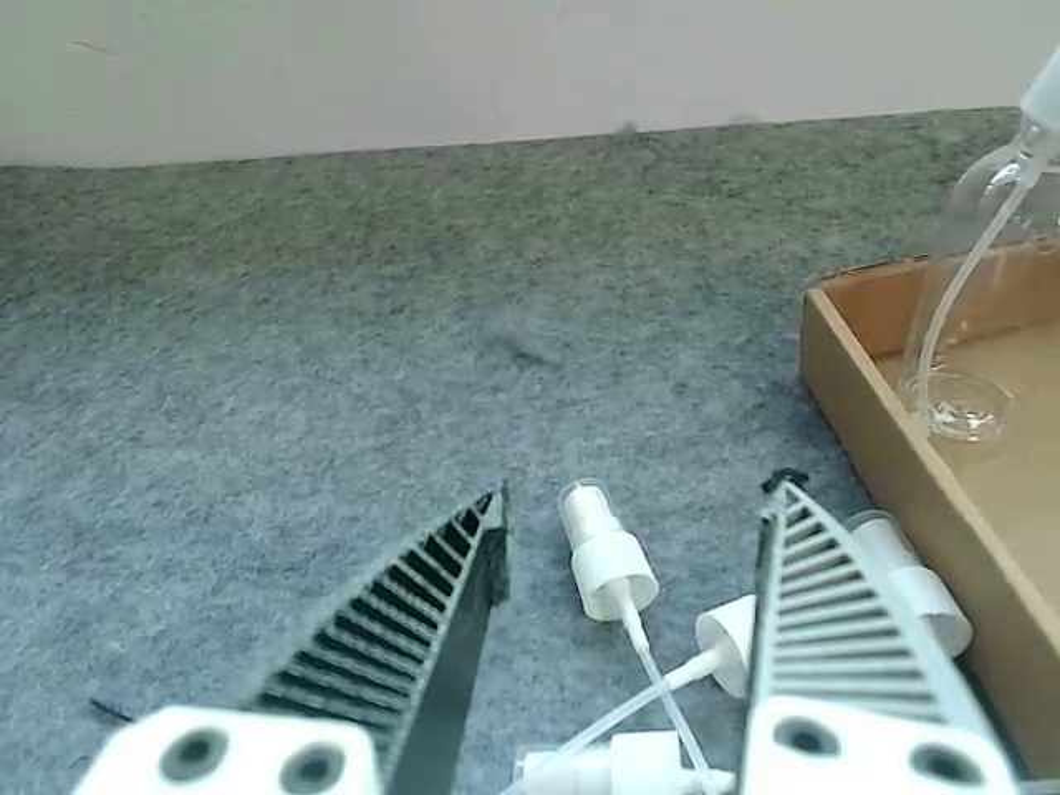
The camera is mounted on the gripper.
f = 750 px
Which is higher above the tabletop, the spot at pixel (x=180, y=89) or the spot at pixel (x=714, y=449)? the spot at pixel (x=180, y=89)
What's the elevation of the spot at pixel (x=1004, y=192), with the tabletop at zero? 90 mm
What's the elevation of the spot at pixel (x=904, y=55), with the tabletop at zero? 30 mm
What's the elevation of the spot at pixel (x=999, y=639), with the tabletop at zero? 25 mm
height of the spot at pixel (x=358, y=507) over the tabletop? 0 mm
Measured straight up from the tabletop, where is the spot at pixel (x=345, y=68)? 48 mm
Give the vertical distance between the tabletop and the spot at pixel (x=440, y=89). 32 mm
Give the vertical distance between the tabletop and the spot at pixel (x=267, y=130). 15 mm
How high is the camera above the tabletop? 210 mm
